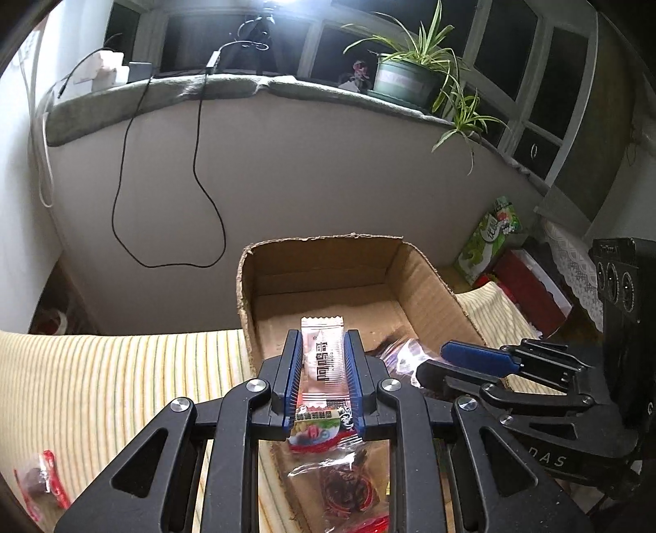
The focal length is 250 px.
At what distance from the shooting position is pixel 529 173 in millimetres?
599

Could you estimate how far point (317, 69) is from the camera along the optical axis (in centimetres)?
85.8

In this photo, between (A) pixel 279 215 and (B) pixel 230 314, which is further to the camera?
(B) pixel 230 314

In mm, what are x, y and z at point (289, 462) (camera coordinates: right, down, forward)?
(-23, 125, 131)

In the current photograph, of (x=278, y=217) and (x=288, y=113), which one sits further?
(x=278, y=217)

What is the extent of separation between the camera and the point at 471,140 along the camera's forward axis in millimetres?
487

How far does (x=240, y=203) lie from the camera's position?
17.47 inches

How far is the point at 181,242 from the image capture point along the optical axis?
0.444 meters

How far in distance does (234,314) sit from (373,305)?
47.1cm

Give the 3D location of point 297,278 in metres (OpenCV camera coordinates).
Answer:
(-0.025, 0.006, 0.243)

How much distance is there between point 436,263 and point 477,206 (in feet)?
0.788

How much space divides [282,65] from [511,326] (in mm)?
1221

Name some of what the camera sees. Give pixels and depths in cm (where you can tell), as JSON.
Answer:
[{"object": "pink snack sachet", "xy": [322, 356], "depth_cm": 11.1}, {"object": "cardboard box", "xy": [431, 282], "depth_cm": 22.9}, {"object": "striped cushion", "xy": [115, 369]}]

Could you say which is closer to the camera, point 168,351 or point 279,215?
point 168,351

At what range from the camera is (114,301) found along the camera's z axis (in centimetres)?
46.1

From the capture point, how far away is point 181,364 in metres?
0.174

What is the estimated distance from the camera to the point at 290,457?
13.2 centimetres

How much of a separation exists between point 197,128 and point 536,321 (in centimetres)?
100.9
